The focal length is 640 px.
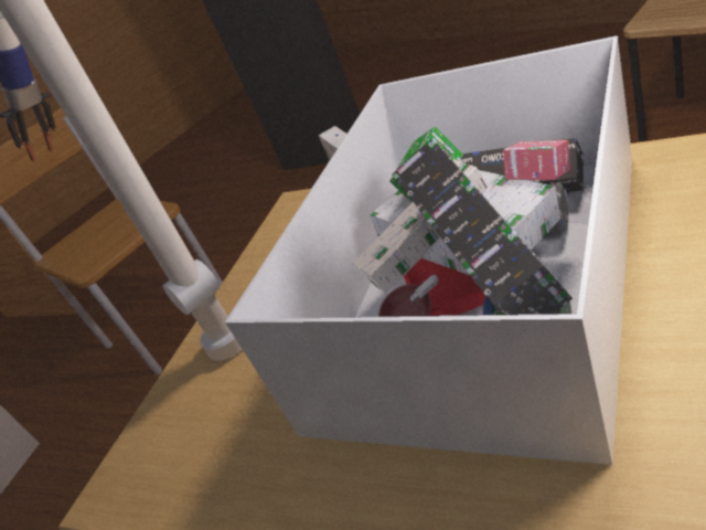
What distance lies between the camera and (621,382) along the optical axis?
761mm

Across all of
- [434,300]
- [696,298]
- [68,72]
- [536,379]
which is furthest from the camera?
[434,300]

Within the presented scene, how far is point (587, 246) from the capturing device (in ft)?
2.08

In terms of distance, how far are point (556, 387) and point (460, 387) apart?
0.330ft

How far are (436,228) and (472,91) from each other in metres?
0.49

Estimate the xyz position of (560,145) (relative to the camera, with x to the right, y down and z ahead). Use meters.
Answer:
(0.289, -0.166, 0.894)

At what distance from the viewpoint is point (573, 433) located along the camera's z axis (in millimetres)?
673

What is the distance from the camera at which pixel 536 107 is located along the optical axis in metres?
1.08

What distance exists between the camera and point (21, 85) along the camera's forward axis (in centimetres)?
111.9

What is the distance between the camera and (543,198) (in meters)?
0.87

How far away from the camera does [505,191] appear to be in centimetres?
91.2

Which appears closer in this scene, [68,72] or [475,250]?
[475,250]

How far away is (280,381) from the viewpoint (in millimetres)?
798

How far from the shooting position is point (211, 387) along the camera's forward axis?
1.02 meters

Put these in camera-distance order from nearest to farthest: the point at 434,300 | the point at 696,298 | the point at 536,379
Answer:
1. the point at 536,379
2. the point at 696,298
3. the point at 434,300

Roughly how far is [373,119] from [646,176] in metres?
0.46

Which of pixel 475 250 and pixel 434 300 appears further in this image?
pixel 434 300

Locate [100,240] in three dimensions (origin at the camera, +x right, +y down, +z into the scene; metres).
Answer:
(-0.888, -0.087, 2.264)

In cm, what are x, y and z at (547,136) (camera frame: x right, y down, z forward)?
(33.7, -22.3, 111.3)

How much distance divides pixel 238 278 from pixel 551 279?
2.356 ft

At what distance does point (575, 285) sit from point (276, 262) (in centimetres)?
42.1

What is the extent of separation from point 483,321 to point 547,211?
1.122 feet

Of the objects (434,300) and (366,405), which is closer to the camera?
(366,405)
